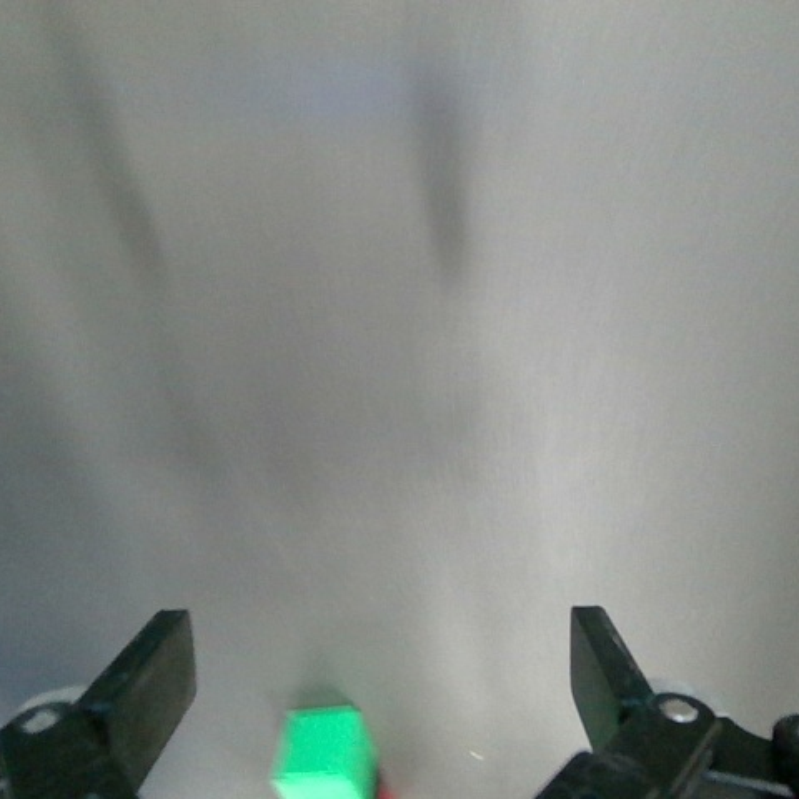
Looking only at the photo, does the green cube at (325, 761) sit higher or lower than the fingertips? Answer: lower
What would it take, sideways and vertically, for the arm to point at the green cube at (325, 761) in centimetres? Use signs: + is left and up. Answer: [3.6, -11.6]
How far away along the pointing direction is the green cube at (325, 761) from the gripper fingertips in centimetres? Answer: 12.7
